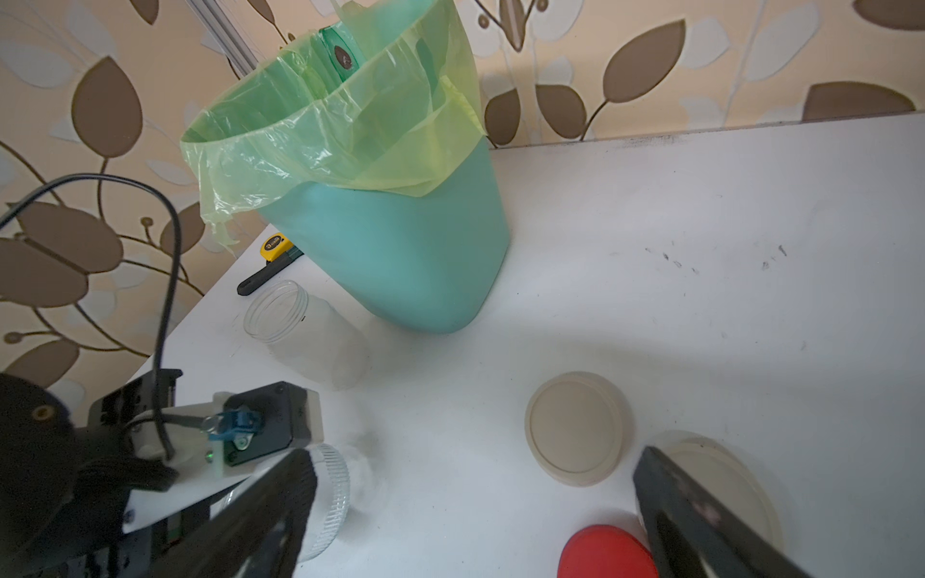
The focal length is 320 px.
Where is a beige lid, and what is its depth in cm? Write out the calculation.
Position in the image: (573, 422)
Edge pixels: (527, 438), (622, 421)
Size in the image = √((622 − 527)² + (438 − 421)²) = 97 px
Actual size ≈ 8.0 cm
Distance = focal length × actual size / size in the image = 320 × 8.0 / 97 = 26.4 cm
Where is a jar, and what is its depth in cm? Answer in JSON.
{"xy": [313, 342], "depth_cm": 33.2}
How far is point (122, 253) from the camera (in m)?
0.585
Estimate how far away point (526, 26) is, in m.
0.459
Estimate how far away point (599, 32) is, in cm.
43.4
